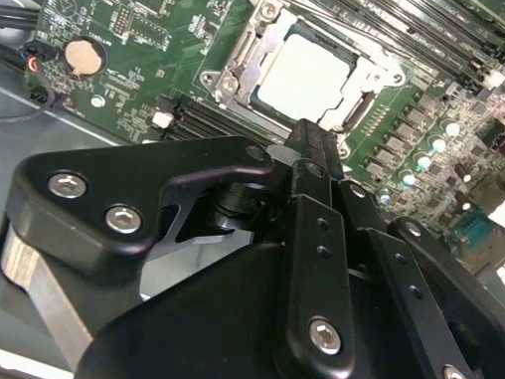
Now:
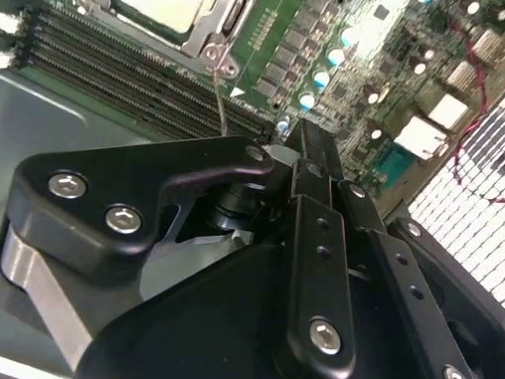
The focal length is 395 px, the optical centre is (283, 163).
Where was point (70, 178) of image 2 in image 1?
on the gripper
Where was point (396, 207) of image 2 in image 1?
[482, 268]
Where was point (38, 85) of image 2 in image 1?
hidden
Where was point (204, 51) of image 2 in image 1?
hidden
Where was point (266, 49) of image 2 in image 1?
[376, 135]
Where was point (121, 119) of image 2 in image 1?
hidden
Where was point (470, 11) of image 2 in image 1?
out of view
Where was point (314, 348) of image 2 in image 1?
on the gripper
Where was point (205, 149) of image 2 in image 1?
on the gripper
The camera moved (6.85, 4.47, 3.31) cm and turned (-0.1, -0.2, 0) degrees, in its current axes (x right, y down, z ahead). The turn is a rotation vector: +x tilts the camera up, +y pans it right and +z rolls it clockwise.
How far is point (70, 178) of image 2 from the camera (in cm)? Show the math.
Match in image 1: it moves with the camera, so can't triangulate
Depth ≈ 7.3 cm
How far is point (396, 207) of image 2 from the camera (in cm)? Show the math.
Match in image 1: (482, 268)
Lens distortion: small
Corrected for the turn = (482, 268) rotated by (0.1, 0.2, 0) degrees = (484, 267)
Shift in x = 484 − 396 = 88 px
Pixels from centre = 484 − 283 = 201 px
Depth = (focal length × move right − pixels from centre × move ahead) / shift = (395 × 6.85 − 201 × 3.31) / 88 = (2705.75 − 665.31) / 88 = 2040.44 / 88 = 23.2 cm
